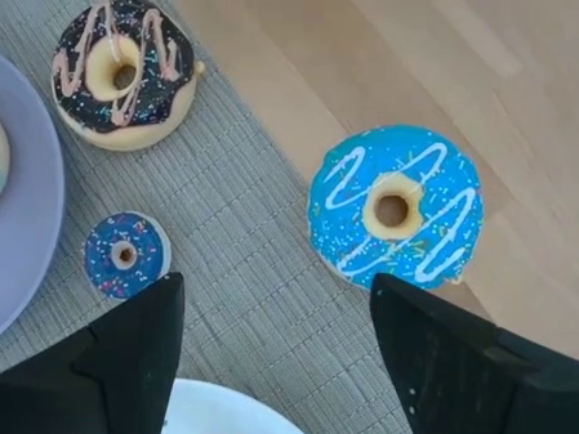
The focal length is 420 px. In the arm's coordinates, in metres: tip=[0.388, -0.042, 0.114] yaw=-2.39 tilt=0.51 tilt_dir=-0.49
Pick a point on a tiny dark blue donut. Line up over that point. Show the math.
Tiny dark blue donut: pixel (124, 255)
Where the gripper would land: (299, 292)
Gap right in the image: about -0.096 m
Gap up in the image: about 0.020 m
Image right, in the arm's axes = (cos(yaw), sin(yaw)) = (cos(-2.39), sin(-2.39)) = (-0.731, -0.683)
Image up, in the arm's axes = (-sin(yaw), cos(yaw)) = (0.683, -0.731)
Move = gap right * image right + gap up * image up = -0.096 * (-0.731, -0.683) + 0.020 * (0.683, -0.731) = (0.084, 0.051) m
Target = tip + move = (0.388, -0.042) + (0.084, 0.051) = (0.472, 0.009) m
Length of the move = sqrt(0.084^2 + 0.051^2) = 0.098 m
Already lined up (within 0.02 m)? 0.098 >= 0.02, so no
